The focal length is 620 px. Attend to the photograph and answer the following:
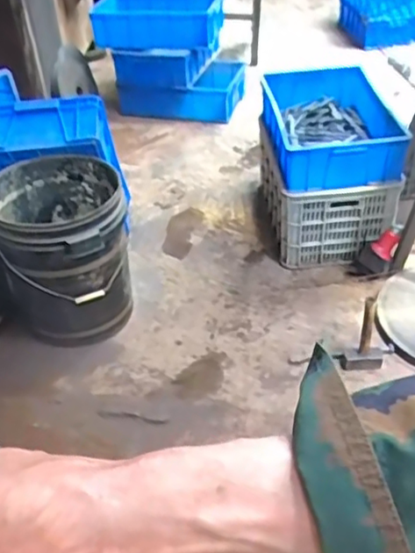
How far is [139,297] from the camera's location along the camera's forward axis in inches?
78.93

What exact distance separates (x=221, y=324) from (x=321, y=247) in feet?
1.423

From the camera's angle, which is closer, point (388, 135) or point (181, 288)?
point (388, 135)

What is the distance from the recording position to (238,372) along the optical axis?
1686 mm

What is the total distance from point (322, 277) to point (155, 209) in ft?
2.485

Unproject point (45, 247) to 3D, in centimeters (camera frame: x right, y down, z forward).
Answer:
(-40.6, -7.3, 156.1)

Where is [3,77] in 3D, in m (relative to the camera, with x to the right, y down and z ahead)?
(-0.681, -0.662, 2.094)

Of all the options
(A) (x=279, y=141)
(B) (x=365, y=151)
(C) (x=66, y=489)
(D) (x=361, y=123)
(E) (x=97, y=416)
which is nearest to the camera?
(C) (x=66, y=489)

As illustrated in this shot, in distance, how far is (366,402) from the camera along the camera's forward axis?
0.282 metres

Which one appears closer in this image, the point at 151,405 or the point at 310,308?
the point at 151,405

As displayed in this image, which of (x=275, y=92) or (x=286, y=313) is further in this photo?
(x=275, y=92)

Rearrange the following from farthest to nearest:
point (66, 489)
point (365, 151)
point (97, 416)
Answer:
point (365, 151) > point (97, 416) > point (66, 489)

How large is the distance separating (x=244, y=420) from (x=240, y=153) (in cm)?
158.2

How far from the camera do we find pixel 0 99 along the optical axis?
2122 mm

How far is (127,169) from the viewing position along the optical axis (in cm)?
261.1

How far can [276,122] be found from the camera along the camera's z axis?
203.8 centimetres

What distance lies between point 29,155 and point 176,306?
0.632 meters

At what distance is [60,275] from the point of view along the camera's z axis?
64.23 inches

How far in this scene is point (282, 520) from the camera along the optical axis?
252 mm

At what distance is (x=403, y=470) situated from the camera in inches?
9.73

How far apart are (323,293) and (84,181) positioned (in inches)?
31.77

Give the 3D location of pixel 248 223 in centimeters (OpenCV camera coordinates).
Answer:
(15.8, -20.3, 237.2)

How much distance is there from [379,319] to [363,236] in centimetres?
35.5
